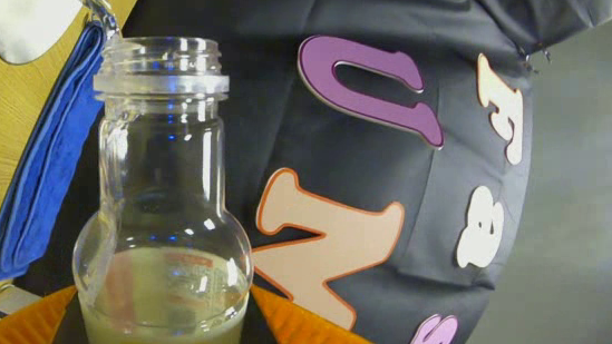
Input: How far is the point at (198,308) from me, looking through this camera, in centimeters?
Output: approx. 9.1 cm
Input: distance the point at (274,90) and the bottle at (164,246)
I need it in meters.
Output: approx. 0.565 m
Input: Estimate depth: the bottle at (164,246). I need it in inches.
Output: approx. 3.5 in
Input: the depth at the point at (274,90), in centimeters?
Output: approx. 62.1 cm
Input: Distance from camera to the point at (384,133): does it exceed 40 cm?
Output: yes
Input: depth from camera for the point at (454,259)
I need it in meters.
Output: approx. 0.827 m
